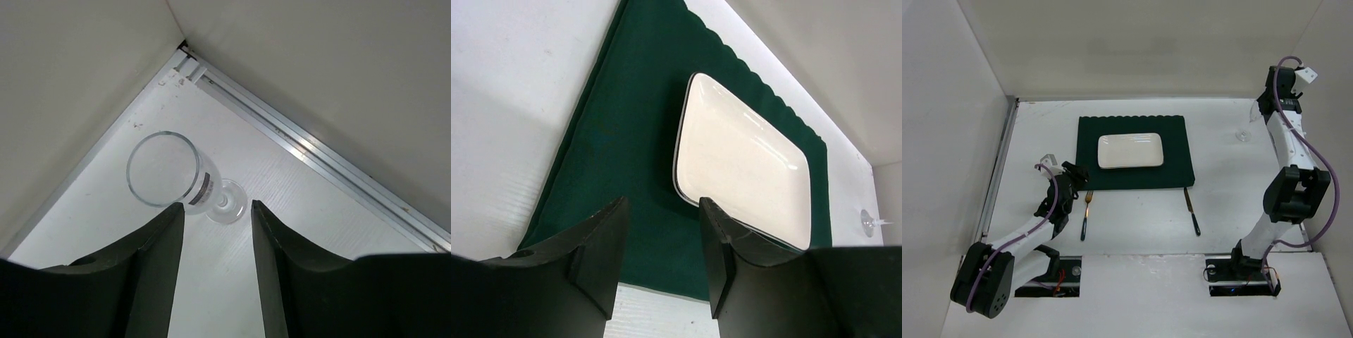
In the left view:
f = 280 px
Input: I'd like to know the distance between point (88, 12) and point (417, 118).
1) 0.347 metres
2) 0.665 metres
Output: 1) 0.347 metres
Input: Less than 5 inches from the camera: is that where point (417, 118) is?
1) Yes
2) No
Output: 2) No
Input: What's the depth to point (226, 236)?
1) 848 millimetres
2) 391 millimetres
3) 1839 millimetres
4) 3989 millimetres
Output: 2) 391 millimetres
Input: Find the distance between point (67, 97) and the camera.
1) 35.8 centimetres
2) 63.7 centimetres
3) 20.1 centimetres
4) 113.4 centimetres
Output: 1) 35.8 centimetres
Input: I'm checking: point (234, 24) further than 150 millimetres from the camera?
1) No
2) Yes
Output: 2) Yes
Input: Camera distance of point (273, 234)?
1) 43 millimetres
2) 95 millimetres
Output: 2) 95 millimetres
